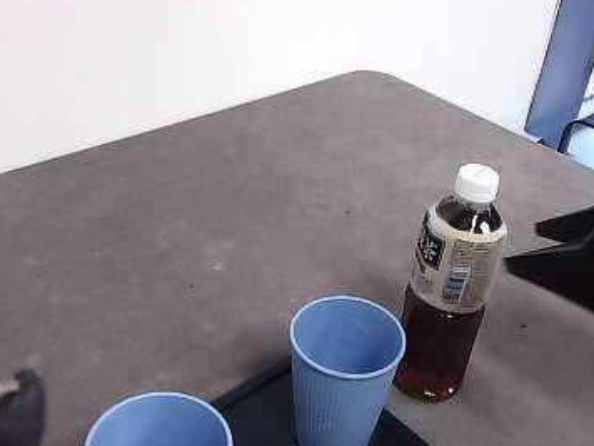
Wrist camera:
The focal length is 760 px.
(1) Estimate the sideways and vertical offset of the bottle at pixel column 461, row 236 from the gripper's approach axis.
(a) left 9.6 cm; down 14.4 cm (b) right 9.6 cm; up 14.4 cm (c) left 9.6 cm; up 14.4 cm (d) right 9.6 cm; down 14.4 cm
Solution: d
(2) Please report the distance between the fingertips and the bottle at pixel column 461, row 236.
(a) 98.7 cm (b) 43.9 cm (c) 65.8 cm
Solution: b
